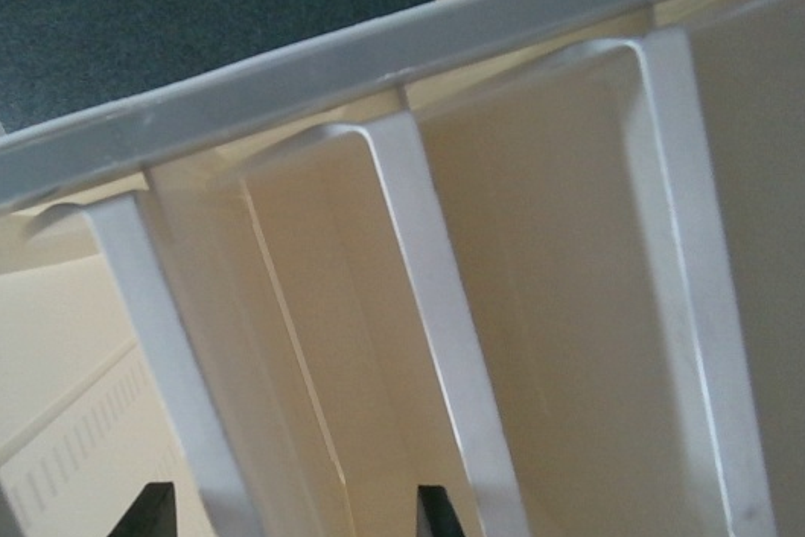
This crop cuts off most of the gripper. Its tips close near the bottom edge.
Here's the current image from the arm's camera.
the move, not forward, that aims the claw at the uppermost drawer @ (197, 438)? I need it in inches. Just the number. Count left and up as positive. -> [0.9, 1.3]
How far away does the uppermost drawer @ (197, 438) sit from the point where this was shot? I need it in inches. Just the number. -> 5.6
